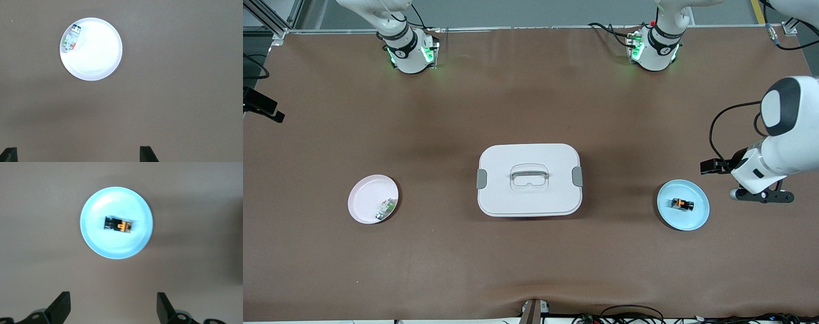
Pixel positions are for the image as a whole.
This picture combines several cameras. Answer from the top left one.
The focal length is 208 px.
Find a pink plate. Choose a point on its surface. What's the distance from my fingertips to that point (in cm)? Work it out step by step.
Where the fingertips would meet: pixel (78, 151), depth ≈ 16.4 cm
Pink plate: pixel (99, 61), depth ≈ 62.7 cm
Ahead = object depth - fingertip depth = 62.7 - 16.4 = 46.3 cm
Right of the fingertips ≈ 3.0 cm
Down from the fingertips ≈ -10.2 cm
Distance = √(ahead² + right² + down²) = √(46.3² + 3.0² + (-10.2)²) = 47.5 cm
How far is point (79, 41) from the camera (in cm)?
61.8
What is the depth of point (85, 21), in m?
0.606
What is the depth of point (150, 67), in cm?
63.1
